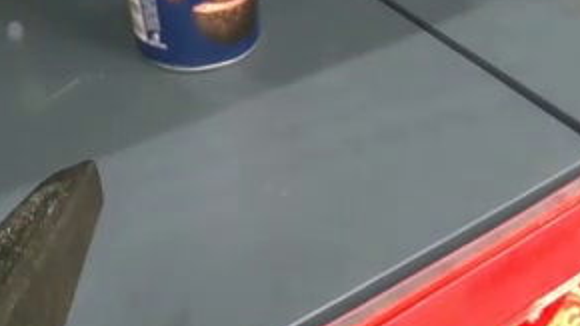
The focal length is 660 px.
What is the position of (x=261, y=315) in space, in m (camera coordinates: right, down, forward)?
(-0.009, 0.049, 0.209)

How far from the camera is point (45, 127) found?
277mm

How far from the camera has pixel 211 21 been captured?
0.941 feet

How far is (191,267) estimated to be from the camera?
0.22m

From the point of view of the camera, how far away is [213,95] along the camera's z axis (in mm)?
291

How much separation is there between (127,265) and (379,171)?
0.10 meters

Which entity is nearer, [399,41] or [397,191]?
[397,191]

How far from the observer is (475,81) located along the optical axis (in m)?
0.29

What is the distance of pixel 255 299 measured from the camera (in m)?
0.21

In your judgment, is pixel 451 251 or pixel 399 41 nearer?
pixel 451 251

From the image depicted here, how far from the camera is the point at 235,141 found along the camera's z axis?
0.27 metres

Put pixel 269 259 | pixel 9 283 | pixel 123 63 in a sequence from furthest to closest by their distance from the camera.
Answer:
pixel 123 63 > pixel 269 259 > pixel 9 283

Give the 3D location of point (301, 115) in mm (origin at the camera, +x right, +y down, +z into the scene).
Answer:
(5, -19, 280)

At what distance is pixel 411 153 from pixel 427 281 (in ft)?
0.19

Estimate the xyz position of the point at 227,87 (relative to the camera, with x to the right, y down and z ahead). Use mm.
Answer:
(-27, -32, 294)

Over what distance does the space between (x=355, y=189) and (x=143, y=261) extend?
8.2 centimetres

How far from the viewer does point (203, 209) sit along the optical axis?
24.3cm

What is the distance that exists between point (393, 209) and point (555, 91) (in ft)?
0.34

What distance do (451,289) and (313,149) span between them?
0.253 ft

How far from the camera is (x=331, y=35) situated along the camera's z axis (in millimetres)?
321

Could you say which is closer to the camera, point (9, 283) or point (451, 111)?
point (9, 283)

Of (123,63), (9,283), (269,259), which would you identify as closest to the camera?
(9,283)
